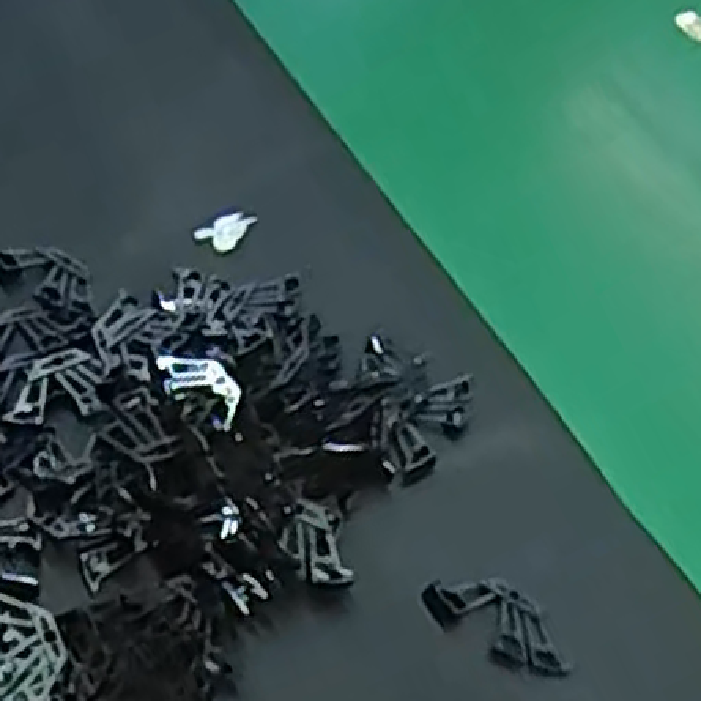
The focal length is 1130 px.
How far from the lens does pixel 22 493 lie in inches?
15.54

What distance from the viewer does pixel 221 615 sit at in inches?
14.79

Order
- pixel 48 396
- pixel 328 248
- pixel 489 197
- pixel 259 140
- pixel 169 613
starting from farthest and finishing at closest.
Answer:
pixel 489 197 → pixel 259 140 → pixel 328 248 → pixel 48 396 → pixel 169 613

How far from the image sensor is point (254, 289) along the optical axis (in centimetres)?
45.3

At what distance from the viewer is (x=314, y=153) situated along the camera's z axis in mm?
521

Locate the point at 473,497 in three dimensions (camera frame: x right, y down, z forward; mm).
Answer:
(45, 55, 419)

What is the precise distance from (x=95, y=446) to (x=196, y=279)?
0.290ft

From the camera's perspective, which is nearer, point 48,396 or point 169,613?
point 169,613

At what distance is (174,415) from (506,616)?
0.450 feet

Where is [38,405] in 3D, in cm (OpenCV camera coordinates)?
(-11.7, 2.1, 41.5)

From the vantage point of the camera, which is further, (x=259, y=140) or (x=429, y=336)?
(x=259, y=140)

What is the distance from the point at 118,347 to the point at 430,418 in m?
0.122

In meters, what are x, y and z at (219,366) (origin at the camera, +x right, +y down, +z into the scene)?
(-0.050, 0.006, 0.423)

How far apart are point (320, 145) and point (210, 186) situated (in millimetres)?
57

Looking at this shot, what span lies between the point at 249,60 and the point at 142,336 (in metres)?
0.182

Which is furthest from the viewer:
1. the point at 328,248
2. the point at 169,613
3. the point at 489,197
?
the point at 489,197

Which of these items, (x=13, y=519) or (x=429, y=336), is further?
(x=429, y=336)

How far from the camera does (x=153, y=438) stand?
15.70 inches

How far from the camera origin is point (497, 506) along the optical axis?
41.7cm

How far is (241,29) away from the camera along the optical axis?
0.554 metres

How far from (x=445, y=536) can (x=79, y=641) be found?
5.29 inches

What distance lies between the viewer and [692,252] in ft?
3.288

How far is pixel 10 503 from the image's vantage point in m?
0.393
